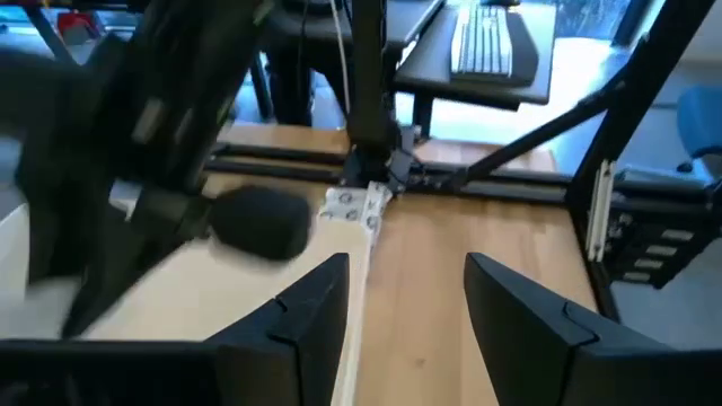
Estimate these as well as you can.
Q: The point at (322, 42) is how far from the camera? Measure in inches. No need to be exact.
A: approximately 36 inches
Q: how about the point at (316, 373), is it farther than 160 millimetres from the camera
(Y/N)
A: N
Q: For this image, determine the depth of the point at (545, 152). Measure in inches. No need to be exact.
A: approximately 29 inches
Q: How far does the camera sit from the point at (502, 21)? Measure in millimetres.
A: approximately 1020 millimetres
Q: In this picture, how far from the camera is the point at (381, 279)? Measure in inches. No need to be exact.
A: approximately 22 inches
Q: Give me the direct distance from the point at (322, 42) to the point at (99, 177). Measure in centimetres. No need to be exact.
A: approximately 83 centimetres
